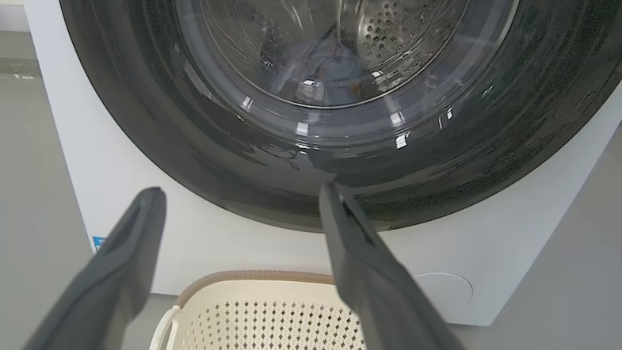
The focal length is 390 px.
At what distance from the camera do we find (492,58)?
33.5 cm

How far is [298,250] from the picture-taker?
0.489 meters

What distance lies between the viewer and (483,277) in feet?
1.707

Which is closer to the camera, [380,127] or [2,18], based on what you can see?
[380,127]

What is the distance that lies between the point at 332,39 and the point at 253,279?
0.953ft

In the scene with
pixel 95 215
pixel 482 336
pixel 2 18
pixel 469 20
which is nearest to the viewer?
pixel 469 20

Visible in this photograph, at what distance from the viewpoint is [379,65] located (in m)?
0.361

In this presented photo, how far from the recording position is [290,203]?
0.395 metres

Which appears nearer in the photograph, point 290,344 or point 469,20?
point 469,20

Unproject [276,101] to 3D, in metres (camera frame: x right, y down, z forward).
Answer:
(-0.034, -0.072, 0.379)

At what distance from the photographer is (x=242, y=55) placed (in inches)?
13.83

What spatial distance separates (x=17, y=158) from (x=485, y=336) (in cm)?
91.3

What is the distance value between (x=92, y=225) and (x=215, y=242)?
15.8cm

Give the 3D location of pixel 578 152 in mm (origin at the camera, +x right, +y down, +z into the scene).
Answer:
(257, -23, 404)

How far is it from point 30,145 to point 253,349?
0.677m

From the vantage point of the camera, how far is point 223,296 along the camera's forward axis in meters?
0.469

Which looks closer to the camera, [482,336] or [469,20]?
[469,20]

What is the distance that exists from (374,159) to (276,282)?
0.644ft

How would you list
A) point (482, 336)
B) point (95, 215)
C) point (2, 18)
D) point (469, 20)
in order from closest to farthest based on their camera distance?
point (469, 20) → point (95, 215) → point (482, 336) → point (2, 18)

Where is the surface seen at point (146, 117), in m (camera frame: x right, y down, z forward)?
(-0.151, -0.051, 0.335)

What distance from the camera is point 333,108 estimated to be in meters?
0.386

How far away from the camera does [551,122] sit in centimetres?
34.1

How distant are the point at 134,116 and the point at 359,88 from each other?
0.216 meters
